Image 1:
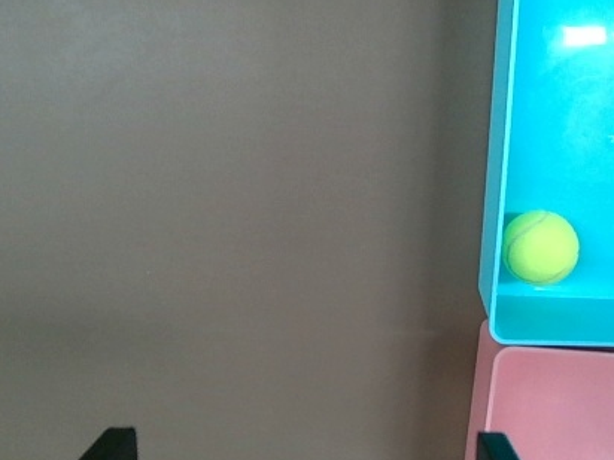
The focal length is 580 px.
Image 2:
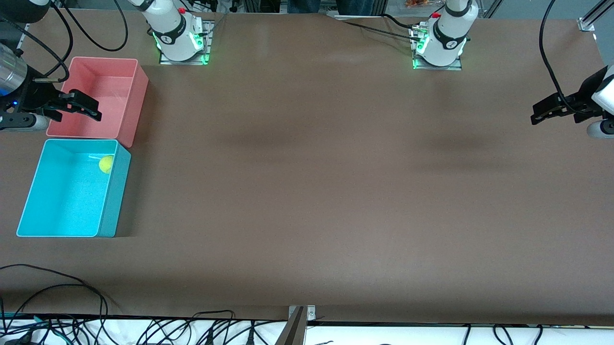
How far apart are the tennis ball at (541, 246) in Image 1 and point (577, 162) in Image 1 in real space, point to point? around 10.1 centimeters
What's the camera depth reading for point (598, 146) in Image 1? around 50.8 centimeters
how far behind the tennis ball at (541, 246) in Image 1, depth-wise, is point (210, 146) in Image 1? around 7.4 centimeters
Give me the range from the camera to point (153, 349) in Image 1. around 58.7 centimeters
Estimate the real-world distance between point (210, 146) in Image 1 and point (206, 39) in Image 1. around 9.5 centimeters
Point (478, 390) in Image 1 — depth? around 52.7 centimeters
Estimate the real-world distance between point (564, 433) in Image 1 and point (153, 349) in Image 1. around 42.0 centimeters
